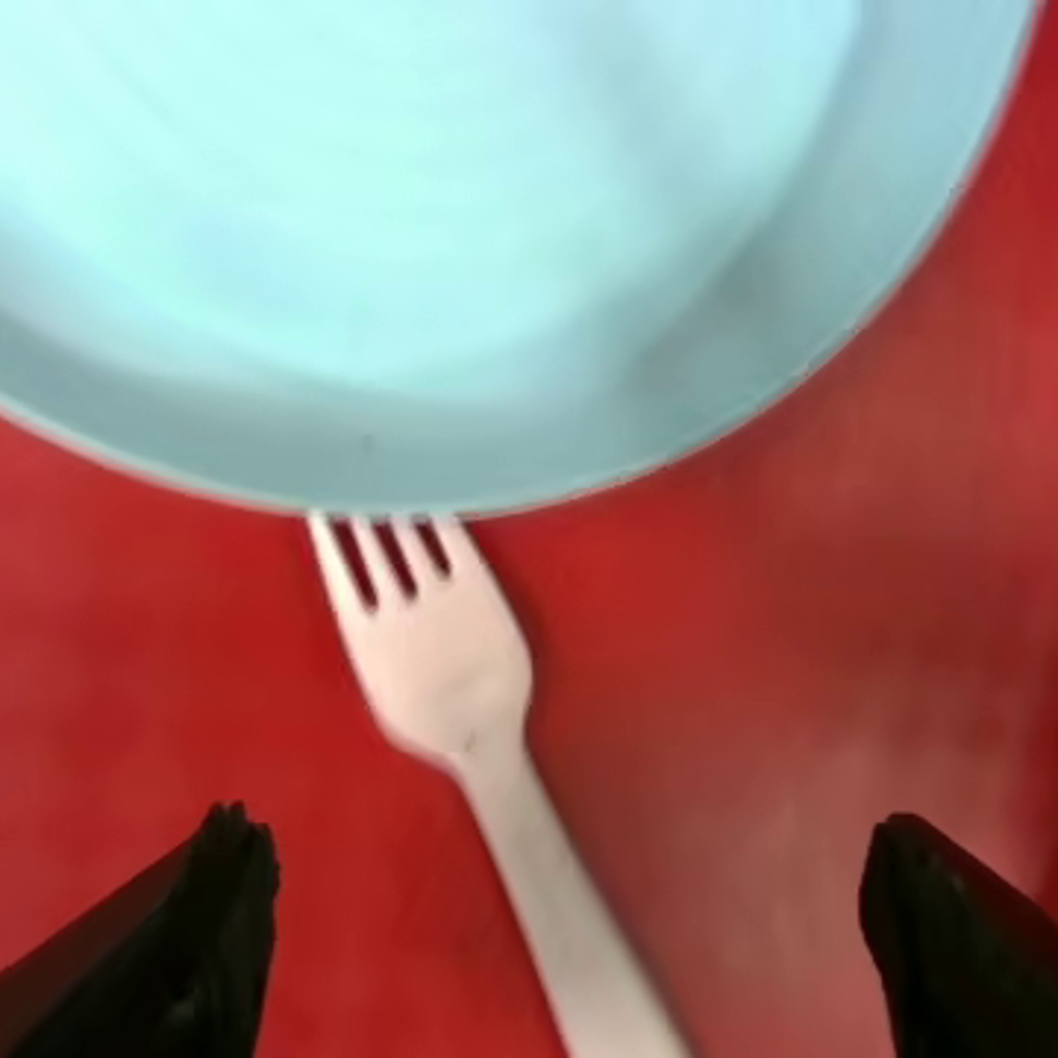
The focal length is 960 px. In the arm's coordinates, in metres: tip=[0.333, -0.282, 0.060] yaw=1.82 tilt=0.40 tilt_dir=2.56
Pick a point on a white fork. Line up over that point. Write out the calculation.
White fork: pixel (433, 642)
Where the gripper would land: (452, 661)
Gap right in the picture ≈ -0.003 m
Gap up in the picture ≈ 0.004 m
Picture right, in the arm's axes = (cos(yaw), sin(yaw)) = (cos(1.82), sin(1.82)) = (-0.247, 0.969)
Picture up, in the arm's axes = (-sin(yaw), cos(yaw)) = (-0.969, -0.247)
Move = gap right × picture right + gap up × picture up = -0.003 × (-0.247, 0.969) + 0.004 × (-0.969, -0.247) = (-0.003, -0.004) m
Target = tip + move = (0.333, -0.282) + (-0.003, -0.004) = (0.330, -0.286) m
Length of the move = √((-0.003)² + (-0.004)²) = 0.005 m
Lined up already (within 0.02 m)? 0.005 < 0.02, so yes
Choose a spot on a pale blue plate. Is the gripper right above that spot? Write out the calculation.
Pale blue plate: pixel (360, 254)
Where the gripper would land: (452, 661)
Gap right in the picture ≈ -0.013 m
Gap up in the picture ≈ 0.064 m
Picture right, in the arm's axes = (cos(yaw), sin(yaw)) = (cos(1.82), sin(1.82)) = (-0.247, 0.969)
Picture up, in the arm's axes = (-sin(yaw), cos(yaw)) = (-0.969, -0.247)
Move = gap right × picture right + gap up × picture up = -0.013 × (-0.247, 0.969) + 0.064 × (-0.969, -0.247) = (-0.059, -0.028) m
Target = tip + move = (0.333, -0.282) + (-0.059, -0.028) = (0.274, -0.310) m
Length of the move = √((-0.059)² + (-0.028)²) = 0.065 m
Lined up (within 0.02 m)? 0.065 ≥ 0.02, so no
